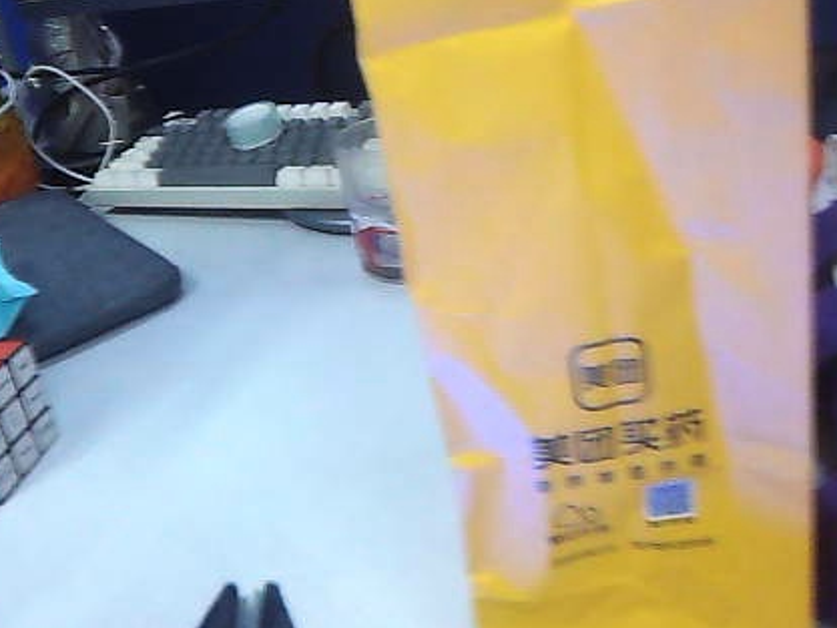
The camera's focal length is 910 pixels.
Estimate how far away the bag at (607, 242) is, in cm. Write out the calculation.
Physical size ≈ 9.4 cm
Edges: (403, 246), (809, 239)
Apparent size = √((809 - 403)² + (246 - 239)²) = 406 px
Depth = focal length · physical size / apparent size = 910 · 9.4 / 406 = 21.1 cm
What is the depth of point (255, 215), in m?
0.736
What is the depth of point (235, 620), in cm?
9.1
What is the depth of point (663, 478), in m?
0.244
